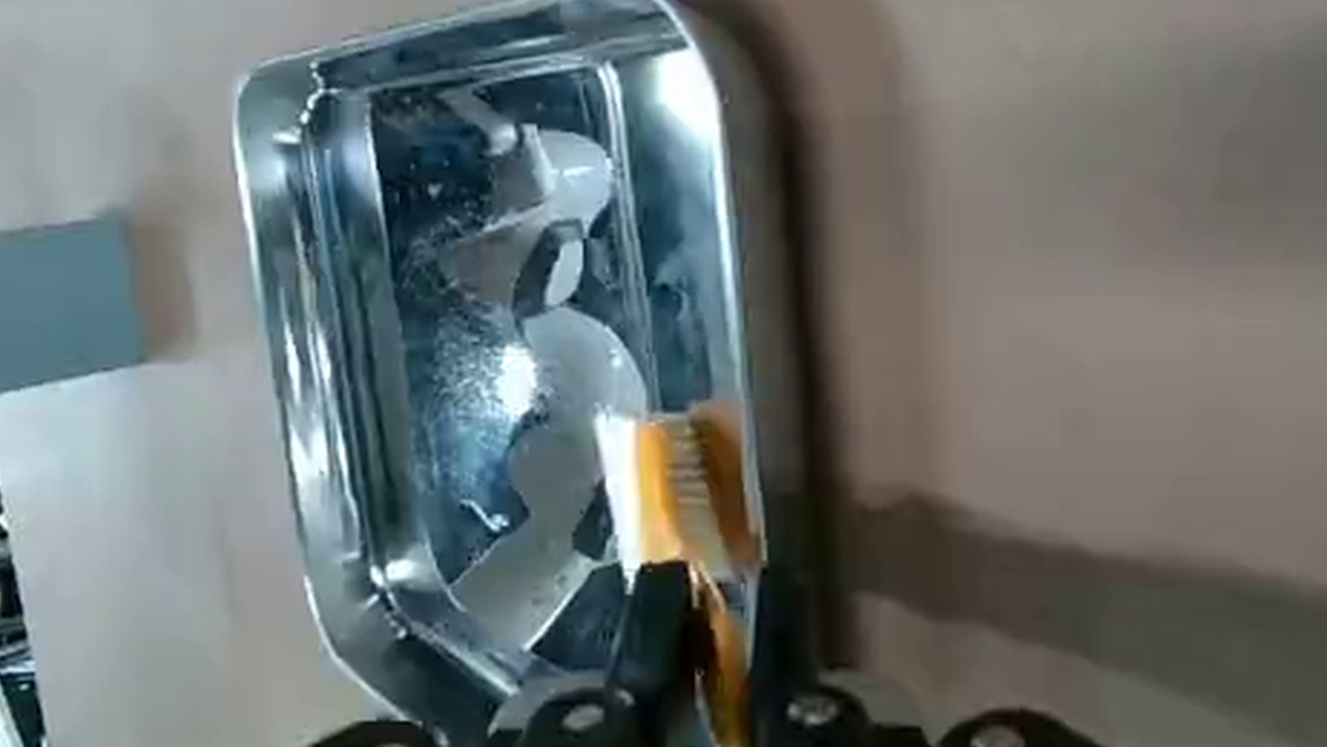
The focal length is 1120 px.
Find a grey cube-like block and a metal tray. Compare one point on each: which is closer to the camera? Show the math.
Grey cube-like block: at (47, 314), depth ≈ 62.8 cm
Metal tray: at (512, 202), depth ≈ 28.1 cm
Comparison: 28.1 < 62.8
Closer: metal tray
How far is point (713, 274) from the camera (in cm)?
22.0
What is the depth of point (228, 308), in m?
0.51
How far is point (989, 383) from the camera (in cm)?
17.4
